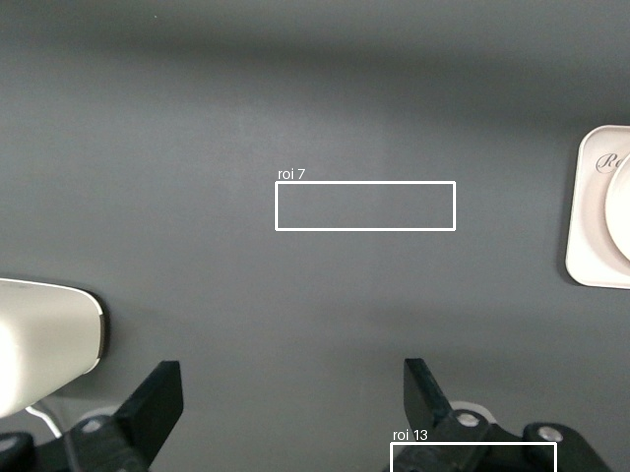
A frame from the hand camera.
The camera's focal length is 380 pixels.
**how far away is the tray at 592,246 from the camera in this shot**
around 52.5 centimeters

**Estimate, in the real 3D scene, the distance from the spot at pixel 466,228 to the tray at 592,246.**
around 17.3 centimeters

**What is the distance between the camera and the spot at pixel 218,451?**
around 59.5 centimeters

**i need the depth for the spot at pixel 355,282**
around 55.8 centimeters

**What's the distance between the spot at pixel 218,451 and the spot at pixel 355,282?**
around 34.6 centimeters

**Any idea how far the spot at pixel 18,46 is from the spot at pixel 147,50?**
around 19.9 centimeters

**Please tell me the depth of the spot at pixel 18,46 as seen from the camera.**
around 56.8 centimeters

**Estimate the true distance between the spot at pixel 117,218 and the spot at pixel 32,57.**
around 27.1 centimeters

